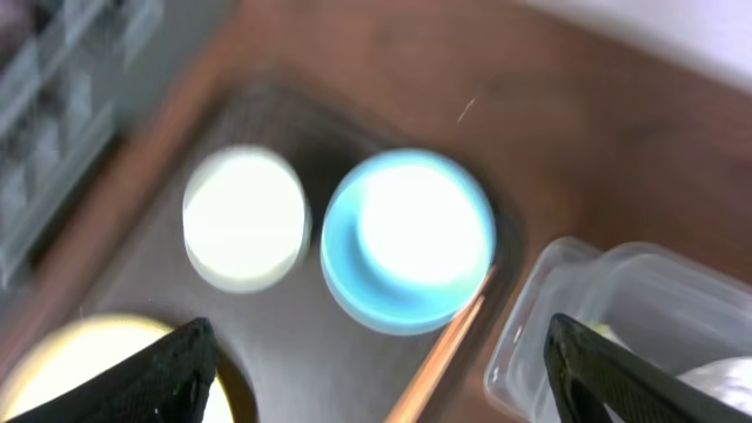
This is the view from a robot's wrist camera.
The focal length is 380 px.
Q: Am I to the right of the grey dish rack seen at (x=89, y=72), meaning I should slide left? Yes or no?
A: Yes.
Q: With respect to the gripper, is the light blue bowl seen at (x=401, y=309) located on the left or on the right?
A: right
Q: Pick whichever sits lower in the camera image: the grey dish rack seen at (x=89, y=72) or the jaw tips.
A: The jaw tips.
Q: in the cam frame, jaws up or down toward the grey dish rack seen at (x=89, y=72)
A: up
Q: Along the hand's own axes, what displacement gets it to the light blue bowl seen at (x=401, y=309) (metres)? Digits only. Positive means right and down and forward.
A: 0.022, 0.125, 0.169
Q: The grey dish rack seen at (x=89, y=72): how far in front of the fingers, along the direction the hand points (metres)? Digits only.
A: 0.213
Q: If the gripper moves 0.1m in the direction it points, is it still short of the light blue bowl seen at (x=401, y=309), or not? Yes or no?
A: Yes.
